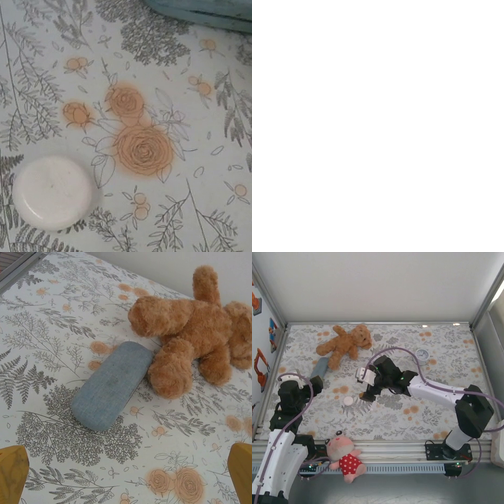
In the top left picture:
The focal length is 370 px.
Operator: how wide the round white case at <53, 192> is?
[A] 1.9 inches
[B] 3.3 inches
Robot: [A]
Operator: distance camera the round white case at <53, 192>
[A] 18.0 inches
[B] 9.1 inches
Robot: [B]
